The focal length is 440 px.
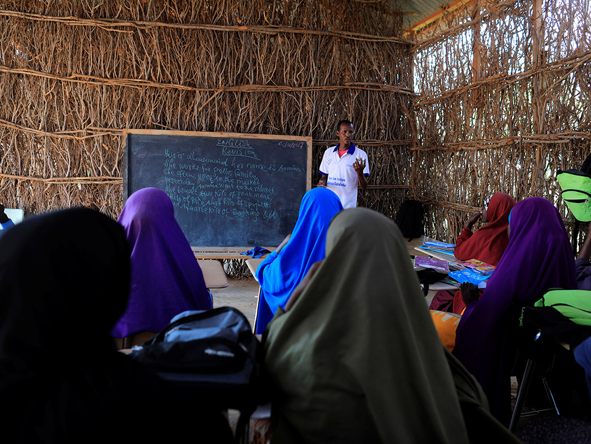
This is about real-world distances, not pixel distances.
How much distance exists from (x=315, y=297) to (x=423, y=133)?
197 inches

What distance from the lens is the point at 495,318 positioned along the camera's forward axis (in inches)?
80.5

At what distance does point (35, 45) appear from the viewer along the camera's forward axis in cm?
502

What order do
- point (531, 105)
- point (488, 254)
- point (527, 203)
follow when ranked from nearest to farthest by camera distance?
point (527, 203), point (488, 254), point (531, 105)

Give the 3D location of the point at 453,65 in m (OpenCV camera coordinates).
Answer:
(1.84, -1.82, 5.05)

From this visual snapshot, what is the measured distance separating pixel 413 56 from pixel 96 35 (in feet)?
12.8

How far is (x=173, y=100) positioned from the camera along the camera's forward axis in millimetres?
5199

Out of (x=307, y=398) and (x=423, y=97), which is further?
(x=423, y=97)

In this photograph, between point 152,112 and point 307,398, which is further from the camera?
point 152,112

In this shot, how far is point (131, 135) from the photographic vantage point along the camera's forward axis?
4963mm

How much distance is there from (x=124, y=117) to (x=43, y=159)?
1.06 metres

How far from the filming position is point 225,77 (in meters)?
5.29

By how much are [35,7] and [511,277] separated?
5.59m

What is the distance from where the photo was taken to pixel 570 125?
11.6 feet

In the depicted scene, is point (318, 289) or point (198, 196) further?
point (198, 196)

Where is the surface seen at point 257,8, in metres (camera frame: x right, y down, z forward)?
(-0.46, -2.56, 5.25)

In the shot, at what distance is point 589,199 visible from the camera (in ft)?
10.2

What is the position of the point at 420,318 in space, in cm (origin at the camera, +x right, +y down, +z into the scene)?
(32, 25, 112)

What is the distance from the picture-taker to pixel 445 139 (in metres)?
5.28

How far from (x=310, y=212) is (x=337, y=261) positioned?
1390mm

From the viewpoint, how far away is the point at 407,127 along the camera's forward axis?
5854 mm

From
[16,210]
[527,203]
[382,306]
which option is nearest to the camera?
[382,306]

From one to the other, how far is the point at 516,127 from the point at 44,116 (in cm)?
509
